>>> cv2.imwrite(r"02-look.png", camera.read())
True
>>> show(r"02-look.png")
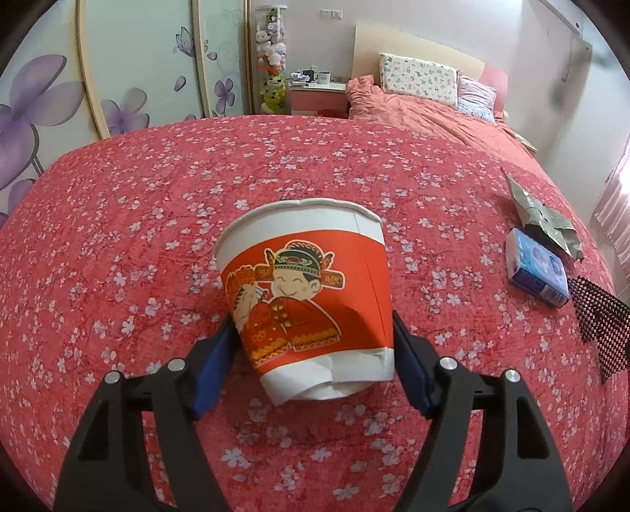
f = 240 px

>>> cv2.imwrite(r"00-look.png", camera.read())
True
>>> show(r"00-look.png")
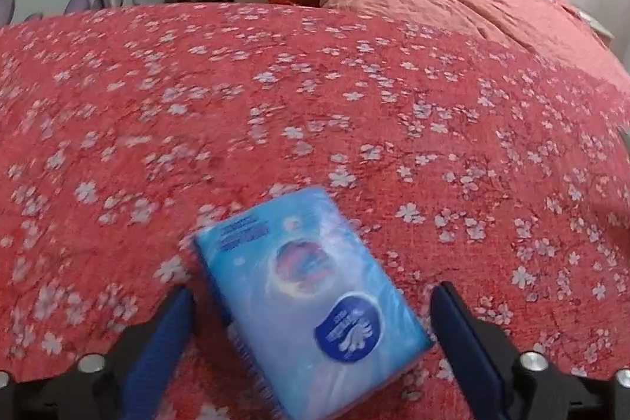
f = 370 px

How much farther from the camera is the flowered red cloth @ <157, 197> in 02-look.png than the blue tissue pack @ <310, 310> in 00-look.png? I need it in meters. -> 0.08 meters
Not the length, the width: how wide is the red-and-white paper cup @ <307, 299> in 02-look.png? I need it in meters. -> 0.07 meters
